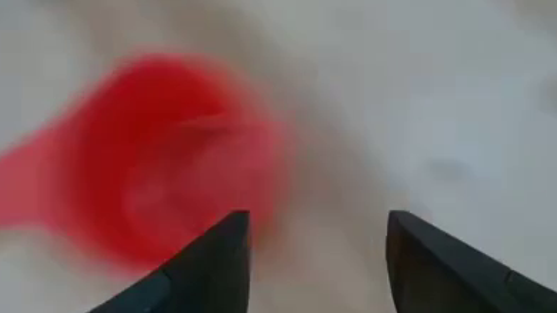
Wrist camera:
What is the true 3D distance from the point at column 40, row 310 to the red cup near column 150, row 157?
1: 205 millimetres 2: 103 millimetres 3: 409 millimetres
2
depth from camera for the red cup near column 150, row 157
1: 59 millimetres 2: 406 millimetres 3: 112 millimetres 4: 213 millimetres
4
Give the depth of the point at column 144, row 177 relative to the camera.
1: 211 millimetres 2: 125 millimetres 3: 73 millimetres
1
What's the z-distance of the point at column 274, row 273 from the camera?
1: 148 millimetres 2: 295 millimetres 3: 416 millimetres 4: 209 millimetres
4
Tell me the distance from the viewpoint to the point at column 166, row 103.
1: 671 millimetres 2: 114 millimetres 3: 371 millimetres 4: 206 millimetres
4
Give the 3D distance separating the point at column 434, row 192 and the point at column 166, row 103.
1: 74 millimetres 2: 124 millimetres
2
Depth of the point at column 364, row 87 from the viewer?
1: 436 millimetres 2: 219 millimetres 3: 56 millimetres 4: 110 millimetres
2
